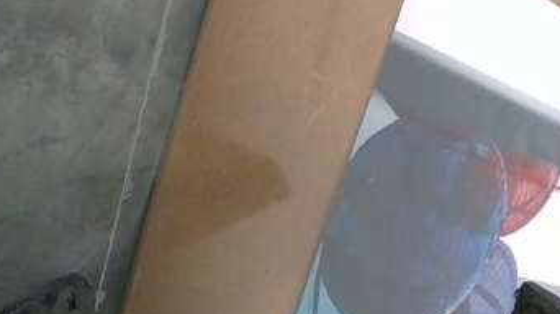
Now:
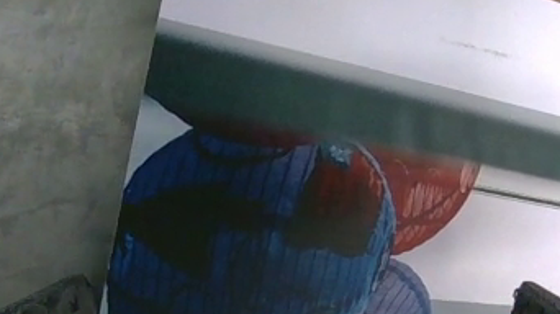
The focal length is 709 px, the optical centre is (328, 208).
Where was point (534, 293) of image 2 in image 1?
on the gripper
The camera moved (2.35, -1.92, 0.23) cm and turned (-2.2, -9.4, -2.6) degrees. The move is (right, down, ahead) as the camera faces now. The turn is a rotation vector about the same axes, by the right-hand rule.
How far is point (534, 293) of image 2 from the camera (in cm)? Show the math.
Same point in image 1: it moves with the camera, so can't triangulate
Estimated depth ≈ 13.5 cm
